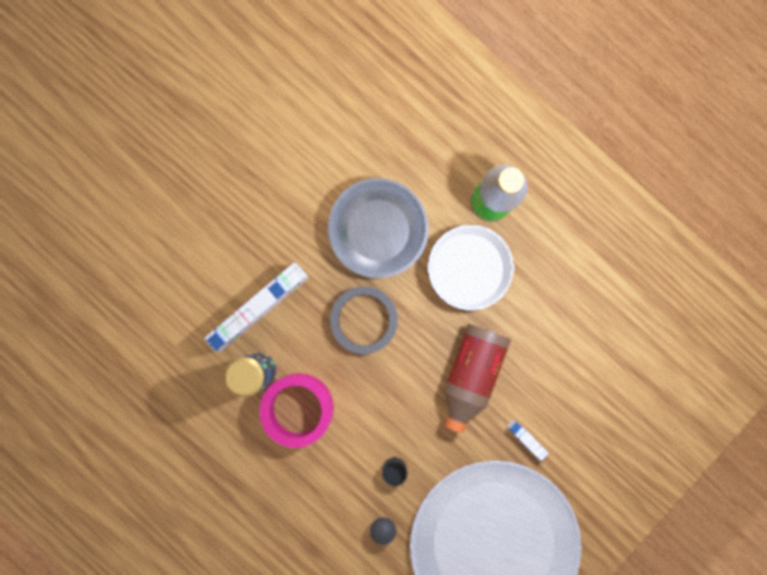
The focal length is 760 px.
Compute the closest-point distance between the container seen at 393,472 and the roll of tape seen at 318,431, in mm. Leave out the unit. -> 100
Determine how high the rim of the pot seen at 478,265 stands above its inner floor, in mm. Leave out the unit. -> 49
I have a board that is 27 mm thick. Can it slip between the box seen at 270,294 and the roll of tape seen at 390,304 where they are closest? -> Yes.
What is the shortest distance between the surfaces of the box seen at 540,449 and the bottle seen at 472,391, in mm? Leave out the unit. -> 47
